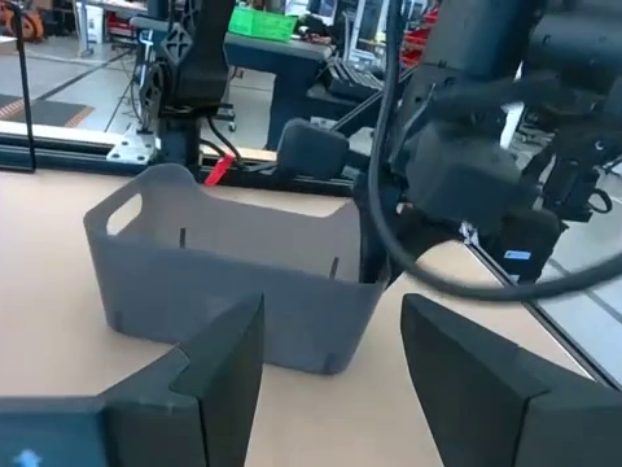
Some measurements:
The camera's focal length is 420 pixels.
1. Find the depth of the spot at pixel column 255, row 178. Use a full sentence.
Seen from the camera, the spot at pixel column 255, row 178 lies at a depth of 56.9 cm.
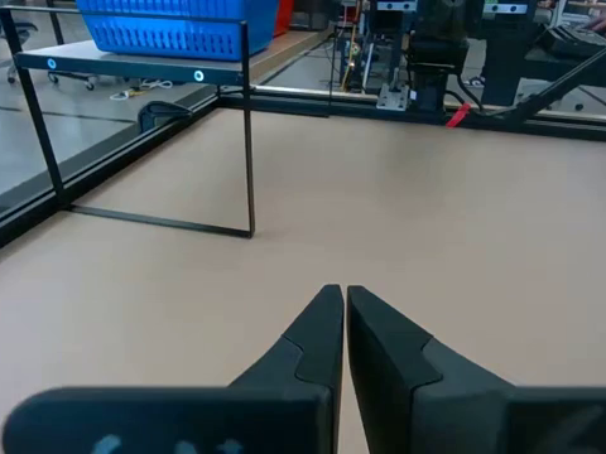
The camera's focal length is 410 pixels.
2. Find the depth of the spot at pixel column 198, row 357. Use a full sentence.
Seen from the camera, the spot at pixel column 198, row 357 lies at a depth of 27.0 cm.
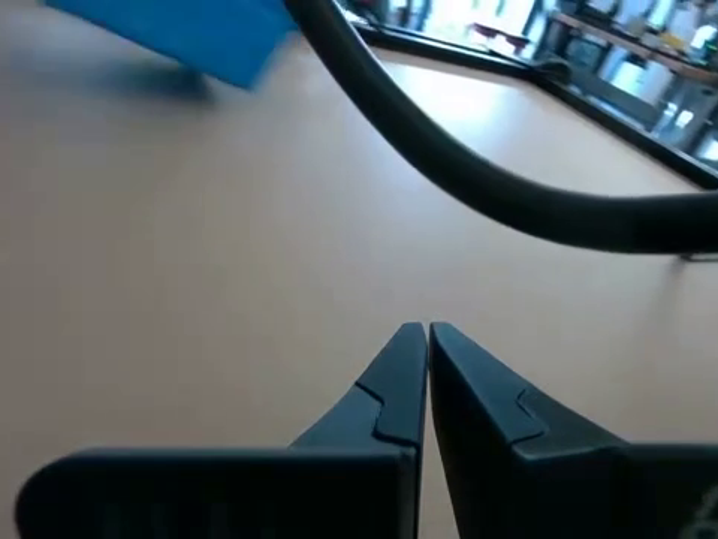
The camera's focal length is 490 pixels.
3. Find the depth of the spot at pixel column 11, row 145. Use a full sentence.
Seen from the camera, the spot at pixel column 11, row 145 lies at a depth of 22.7 cm.
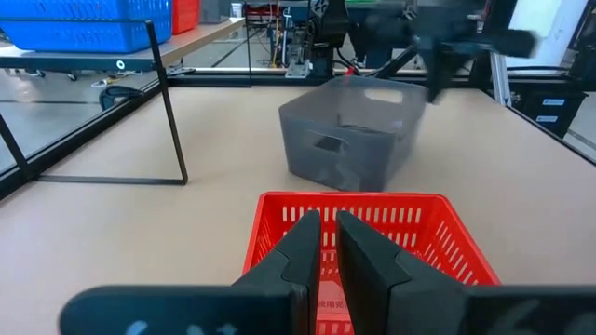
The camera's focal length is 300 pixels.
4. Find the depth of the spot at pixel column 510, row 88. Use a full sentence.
Seen from the camera, the spot at pixel column 510, row 88 lies at a depth of 72.2 cm.
